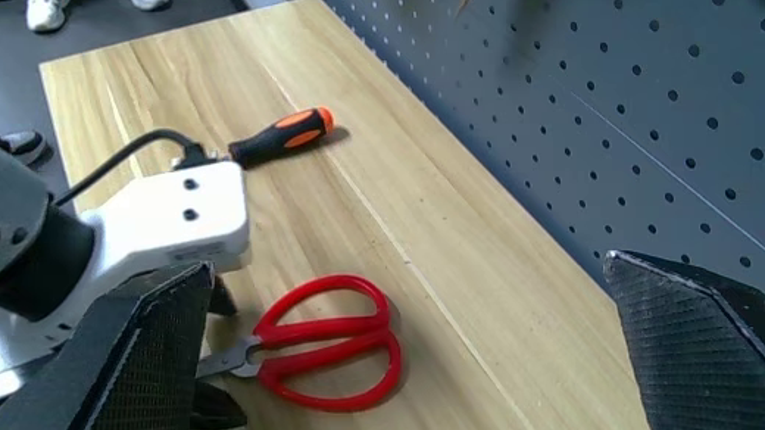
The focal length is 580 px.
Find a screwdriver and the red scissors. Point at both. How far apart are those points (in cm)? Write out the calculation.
Screwdriver: at (297, 130), depth ≈ 46.3 cm
Red scissors: at (367, 330), depth ≈ 34.7 cm
Offset across the image ≈ 15.1 cm
Depth offset = 46.3 - 34.7 = 11.6 cm
Straight-line distance = sqrt(offset across the image^2 + depth offset^2) = sqrt(15.1^2 + 11.6^2) = 19.0 cm
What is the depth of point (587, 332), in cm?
35.7
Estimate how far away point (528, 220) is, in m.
0.42
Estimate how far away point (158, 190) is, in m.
0.26
